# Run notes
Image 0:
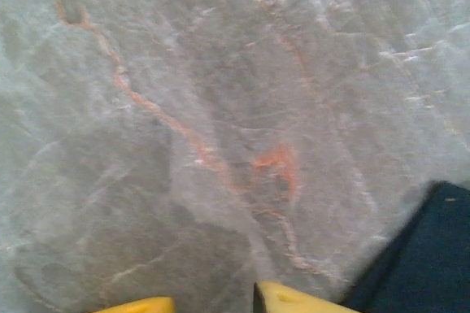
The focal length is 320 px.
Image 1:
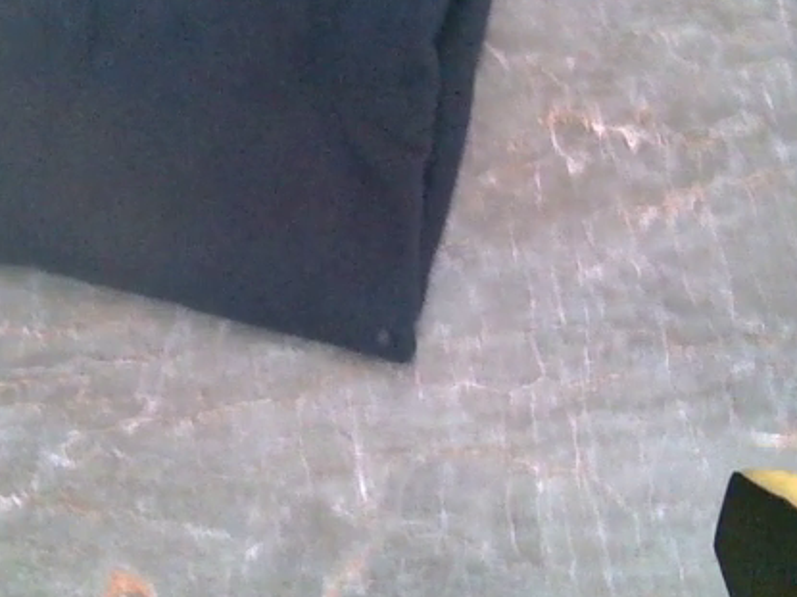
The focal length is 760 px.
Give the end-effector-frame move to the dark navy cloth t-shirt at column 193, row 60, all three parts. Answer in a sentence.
Relative to the jaws and in their own frame, the dark navy cloth t-shirt at column 193, row 60 is 6.2 centimeters left, 0.3 centimeters up and 23.0 centimeters forward.
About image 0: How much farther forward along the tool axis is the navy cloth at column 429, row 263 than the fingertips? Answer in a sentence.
Ignoring sideways offset, the navy cloth at column 429, row 263 is ahead of the fingertips along the approach axis by 1.6 centimeters.
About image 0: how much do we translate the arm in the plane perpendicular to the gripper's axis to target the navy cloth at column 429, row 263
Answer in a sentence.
For a straight-on approach to the navy cloth at column 429, row 263, shift the end effector 7.4 centimeters right and 0.1 centimeters up.
